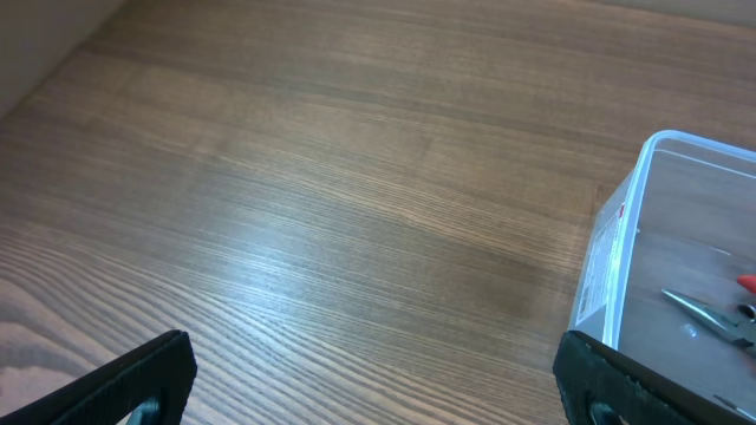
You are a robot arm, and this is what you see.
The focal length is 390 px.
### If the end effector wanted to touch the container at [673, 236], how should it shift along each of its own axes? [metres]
0.259 to the right, 0.092 down and 0.220 forward

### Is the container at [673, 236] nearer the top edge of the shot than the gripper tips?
yes

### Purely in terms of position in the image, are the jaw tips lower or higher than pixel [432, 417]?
higher

